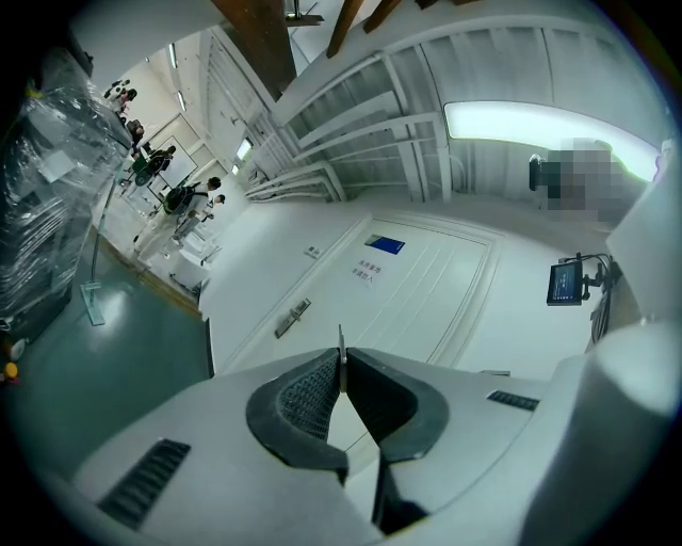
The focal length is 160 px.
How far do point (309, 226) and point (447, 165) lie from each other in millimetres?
1458

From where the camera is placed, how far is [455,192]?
1.104 m

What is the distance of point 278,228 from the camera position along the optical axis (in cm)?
227.0

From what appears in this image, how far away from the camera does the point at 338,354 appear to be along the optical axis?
0.310 feet

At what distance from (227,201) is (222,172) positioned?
131.5 centimetres

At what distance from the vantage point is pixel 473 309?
0.599m

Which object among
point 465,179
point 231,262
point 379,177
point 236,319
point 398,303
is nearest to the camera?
point 398,303

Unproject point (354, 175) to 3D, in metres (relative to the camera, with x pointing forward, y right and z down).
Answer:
(1.834, 0.182, -1.198)

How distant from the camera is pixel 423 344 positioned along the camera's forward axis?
0.626 metres

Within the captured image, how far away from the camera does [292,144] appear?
167.9 centimetres

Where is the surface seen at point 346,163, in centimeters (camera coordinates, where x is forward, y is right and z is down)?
(174.4, 8.7, -130.8)

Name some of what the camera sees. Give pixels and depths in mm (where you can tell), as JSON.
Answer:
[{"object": "door lock", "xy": [292, 317], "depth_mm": 1068}, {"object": "key", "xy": [341, 343]}]

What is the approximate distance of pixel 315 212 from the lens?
2010 mm

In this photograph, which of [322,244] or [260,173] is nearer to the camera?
[322,244]

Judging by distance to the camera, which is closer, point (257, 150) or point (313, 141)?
point (313, 141)

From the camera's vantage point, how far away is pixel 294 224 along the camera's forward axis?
6.826 ft

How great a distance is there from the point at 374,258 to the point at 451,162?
98.7 centimetres

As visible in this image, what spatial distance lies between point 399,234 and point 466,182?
2.410ft
